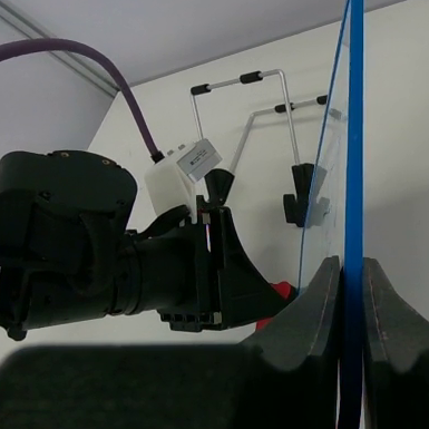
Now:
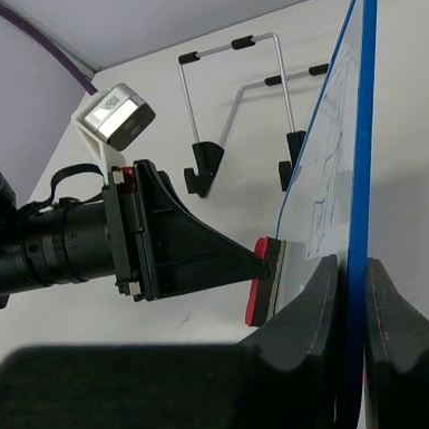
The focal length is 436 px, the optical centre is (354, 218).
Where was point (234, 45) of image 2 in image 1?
[242, 79]
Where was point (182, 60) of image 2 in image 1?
[194, 91]
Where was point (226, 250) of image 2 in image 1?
moved
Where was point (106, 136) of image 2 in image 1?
moved
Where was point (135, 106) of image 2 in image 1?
moved
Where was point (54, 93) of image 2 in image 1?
[76, 113]
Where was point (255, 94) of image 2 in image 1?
[265, 120]
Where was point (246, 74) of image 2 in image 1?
[255, 100]
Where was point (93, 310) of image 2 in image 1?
[109, 330]
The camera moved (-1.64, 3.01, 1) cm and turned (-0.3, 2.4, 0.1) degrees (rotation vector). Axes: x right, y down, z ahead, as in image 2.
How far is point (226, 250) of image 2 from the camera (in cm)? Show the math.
Same point in image 1: it moved, so can't triangulate
Estimated depth ~ 32.6 cm
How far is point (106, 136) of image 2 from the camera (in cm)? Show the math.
Same point in image 1: it moved, so can't triangulate
Estimated depth ~ 31.1 cm
